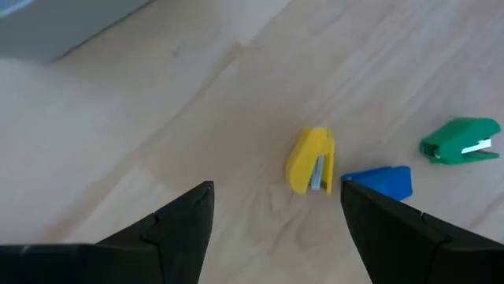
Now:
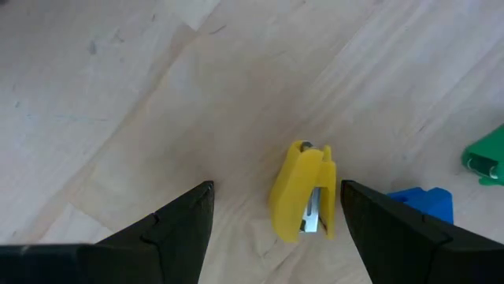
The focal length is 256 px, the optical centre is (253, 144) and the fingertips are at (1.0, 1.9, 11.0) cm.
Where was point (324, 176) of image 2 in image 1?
[326, 147]
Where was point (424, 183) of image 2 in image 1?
[392, 162]
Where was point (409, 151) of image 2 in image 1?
[383, 139]
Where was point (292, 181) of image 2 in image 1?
[305, 149]
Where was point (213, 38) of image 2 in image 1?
[258, 52]
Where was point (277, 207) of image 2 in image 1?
[292, 167]
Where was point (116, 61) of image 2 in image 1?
[186, 66]
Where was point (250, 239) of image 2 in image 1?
[269, 199]
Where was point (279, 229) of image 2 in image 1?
[293, 183]
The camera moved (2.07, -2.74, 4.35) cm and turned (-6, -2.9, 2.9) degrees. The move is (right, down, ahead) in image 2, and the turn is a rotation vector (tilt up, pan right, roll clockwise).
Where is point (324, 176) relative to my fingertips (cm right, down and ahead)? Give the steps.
Match in image 1: (326, 147)
Lens distortion: small
Corrected for the turn = (326, 147) rotated by (6, 2.9, -2.9) degrees = (340, 116)
Parallax in y = 116 - 176 = -60 px
Pixels from centre = 116 - 144 = -28 px
Depth = (focal length · move down - pixels from centre · move ahead) / parallax = (256 · (-2.74) - (-28) · 4.35) / (-60) = (-701.44 - (-121.8)) / (-60) = -579.64 / (-60) = 9.7 cm
Right of the camera = (x - centre x) · depth / focal length = (324 - 253) · 9.7 / 256 = 2.7 cm
Down from the camera = (y - centre y) · depth / focal length = (176 - 144) · 9.7 / 256 = 1.2 cm
From the fingertips = (right, down, depth) - fingertips = (2.7, 1.2, 9.7) - (1.0, 1.9, 11.0) = (1.7, -0.7, -1.3) cm
Is that point where the fingertips would close? maybe
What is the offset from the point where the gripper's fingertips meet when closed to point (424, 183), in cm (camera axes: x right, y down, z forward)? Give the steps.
Match in image 1: (392, 162)
Lens distortion: small
Corrected for the turn = (392, 162) rotated by (6, 2.9, -2.9) degrees = (409, 128)
Parallax in y = 128 - 183 = -55 px
Pixels from centre = 128 - 144 = -16 px
Depth = (focal length · move down - pixels from centre · move ahead) / parallax = (256 · (-2.74) - (-16) · 4.35) / (-55) = (-701.44 - (-69.6)) / (-55) = -631.84 / (-55) = 11.5 cm
Right of the camera = (x - centre x) · depth / focal length = (424 - 253) · 11.5 / 256 = 7.7 cm
Down from the camera = (y - centre y) · depth / focal length = (183 - 144) · 11.5 / 256 = 1.8 cm
From the fingertips = (right, down, depth) - fingertips = (7.7, 1.8, 11.5) - (1.0, 1.9, 11.0) = (6.7, -0.1, 0.5) cm
Is that point where the fingertips would close? no
